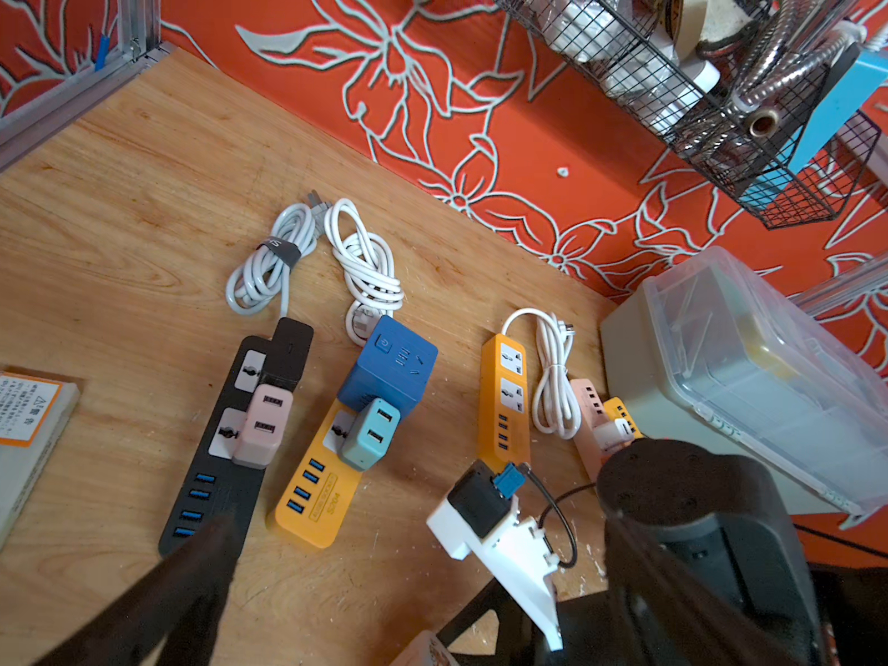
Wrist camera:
(1) Left/right offset of the power strip seen at column 504, row 440 with respect to the end effector in centimeters?
Solution: Approximately 9.6 cm right.
(2) Would the tool's pointing direction hit within 5 cm of the teal plug seen at column 374, row 426?
Solution: No.
(3) Along the approach direction, how far is the teal plug seen at column 374, row 426 past the fingertips in centimeters?
Solution: The teal plug seen at column 374, row 426: 15.7 cm.
